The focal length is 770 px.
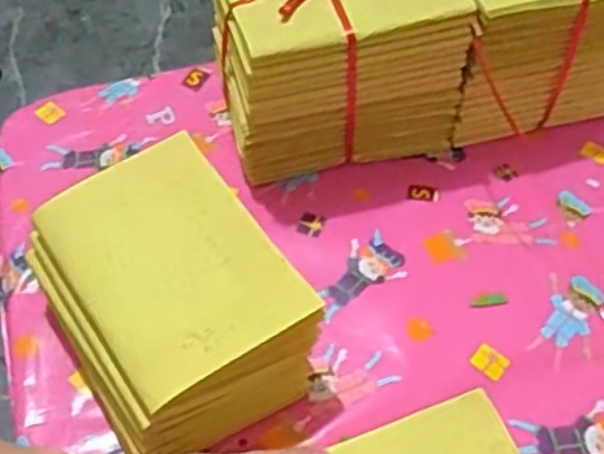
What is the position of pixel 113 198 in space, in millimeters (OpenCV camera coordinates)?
(-116, -18, 473)

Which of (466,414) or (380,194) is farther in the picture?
(380,194)

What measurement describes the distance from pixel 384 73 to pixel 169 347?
0.241 m

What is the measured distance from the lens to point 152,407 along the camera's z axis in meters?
0.400

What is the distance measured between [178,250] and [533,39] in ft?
0.945

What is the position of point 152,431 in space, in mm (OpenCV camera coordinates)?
(-81, 110, 421)

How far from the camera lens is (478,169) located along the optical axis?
1.982ft

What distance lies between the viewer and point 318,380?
19.67 inches

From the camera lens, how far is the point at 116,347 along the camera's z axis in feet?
1.381

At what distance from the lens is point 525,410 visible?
0.491 m

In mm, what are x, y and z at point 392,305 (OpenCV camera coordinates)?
(61, 53, 532)

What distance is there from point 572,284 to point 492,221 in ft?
0.229

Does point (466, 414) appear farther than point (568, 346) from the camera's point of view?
No

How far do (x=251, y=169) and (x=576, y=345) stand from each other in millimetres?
255

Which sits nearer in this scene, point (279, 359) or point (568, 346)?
point (279, 359)

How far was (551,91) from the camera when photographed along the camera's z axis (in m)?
0.592

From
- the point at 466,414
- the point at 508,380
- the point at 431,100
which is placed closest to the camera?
the point at 466,414

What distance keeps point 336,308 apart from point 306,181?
4.56 inches

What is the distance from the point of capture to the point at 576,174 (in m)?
0.601

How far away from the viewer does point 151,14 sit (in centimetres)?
180.7

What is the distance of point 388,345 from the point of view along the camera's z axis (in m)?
0.513

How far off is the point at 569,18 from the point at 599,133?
0.125 metres

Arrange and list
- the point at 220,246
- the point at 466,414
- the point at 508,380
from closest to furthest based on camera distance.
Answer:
the point at 466,414, the point at 220,246, the point at 508,380
